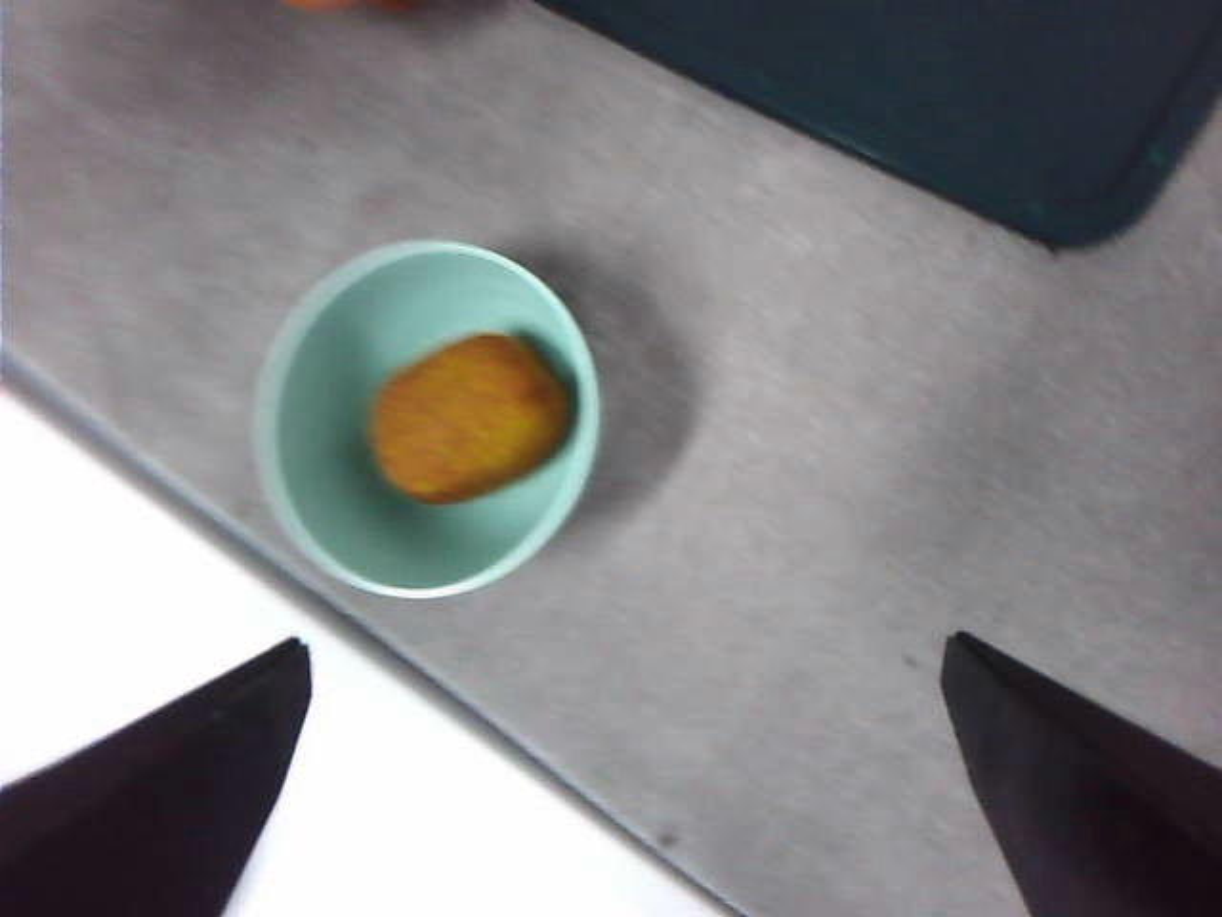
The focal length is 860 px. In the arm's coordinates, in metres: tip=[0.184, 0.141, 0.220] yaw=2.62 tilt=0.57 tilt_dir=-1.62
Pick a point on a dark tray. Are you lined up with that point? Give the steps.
Dark tray: pixel (1045, 113)
Spot straight below the gripper: (777, 608)
Offset right in the picture: about 0.094 m
Offset up in the picture: about 0.172 m
Picture right, in the arm's axes = (cos(yaw), sin(yaw)) = (cos(2.62), sin(2.62)) = (-0.867, 0.498)
Picture up, in the arm's axes = (-sin(yaw), cos(yaw)) = (-0.498, -0.867)
Move = offset right * picture right + offset up * picture up = 0.094 * (-0.867, 0.498) + 0.172 * (-0.498, -0.867) = (-0.167, -0.102) m
Goal = tip + move = (0.184, 0.141) + (-0.167, -0.102) = (0.017, 0.039) m
Distance to move = sqrt((-0.167)^2 + (-0.102)^2) = 0.196 m
Lined up (within 0.02 m)? 0.196 >= 0.02, so no
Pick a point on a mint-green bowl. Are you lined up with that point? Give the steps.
Mint-green bowl: pixel (409, 297)
Spot straight below the gripper: (777, 608)
Offset right in the picture: about -0.128 m
Offset up in the picture: about 0.112 m
Picture right, in the arm's axes = (cos(yaw), sin(yaw)) = (cos(2.62), sin(2.62)) = (-0.867, 0.498)
Picture up, in the arm's axes = (-sin(yaw), cos(yaw)) = (-0.498, -0.867)
Move = offset right * picture right + offset up * picture up = -0.128 * (-0.867, 0.498) + 0.112 * (-0.498, -0.867) = (0.055, -0.161) m
Goal = tip + move = (0.184, 0.141) + (0.055, -0.161) = (0.239, -0.020) m
Distance to move = sqrt(0.055^2 + (-0.161)^2) = 0.170 m
Lined up (within 0.02 m)? 0.170 >= 0.02, so no
